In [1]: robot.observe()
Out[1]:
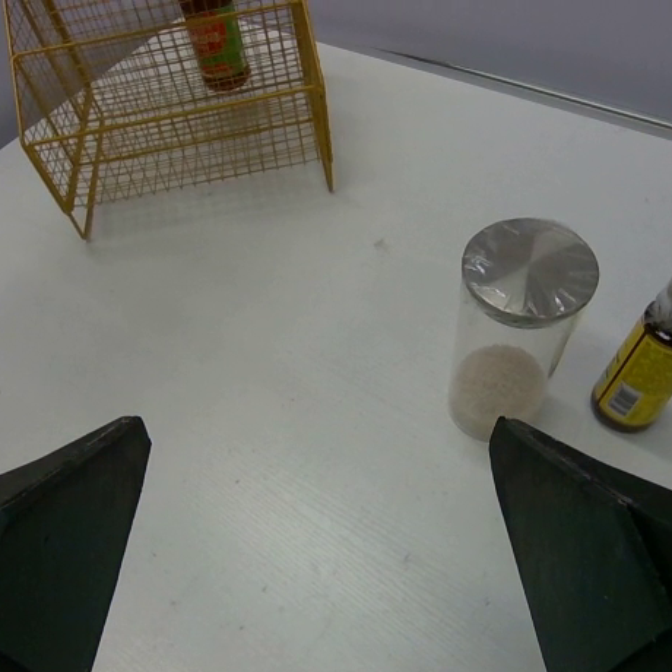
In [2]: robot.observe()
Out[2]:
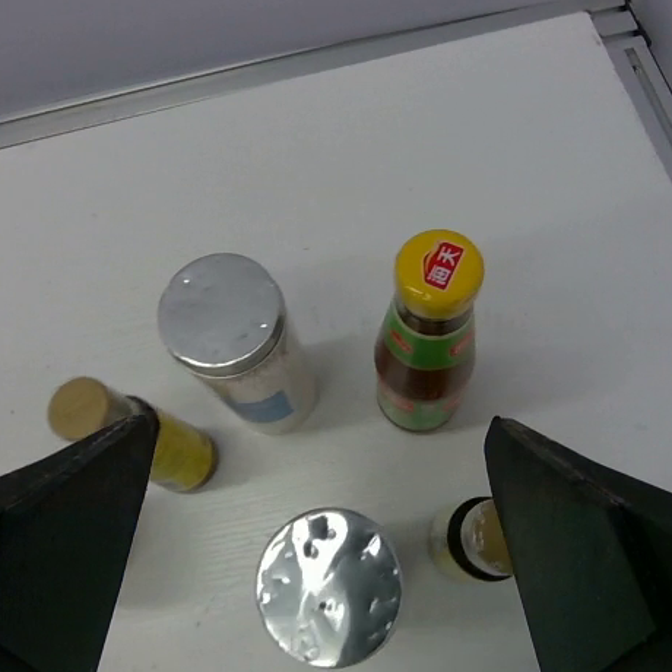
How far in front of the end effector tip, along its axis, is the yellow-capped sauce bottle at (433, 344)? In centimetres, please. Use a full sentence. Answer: For the fingertips to be even with the yellow-capped sauce bottle at (433, 344), the arm must advance 7.6 cm.
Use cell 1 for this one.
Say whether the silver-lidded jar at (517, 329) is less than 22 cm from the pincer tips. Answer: yep
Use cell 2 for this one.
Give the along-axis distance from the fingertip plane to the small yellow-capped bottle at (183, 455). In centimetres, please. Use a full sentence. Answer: Along where the gripper points, the separation between its tips and the small yellow-capped bottle at (183, 455) is 8.6 cm.
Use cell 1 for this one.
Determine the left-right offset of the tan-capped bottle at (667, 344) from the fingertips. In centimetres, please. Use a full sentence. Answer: Relative to the jaws, the side-to-side position of the tan-capped bottle at (667, 344) is 19.3 cm to the right.
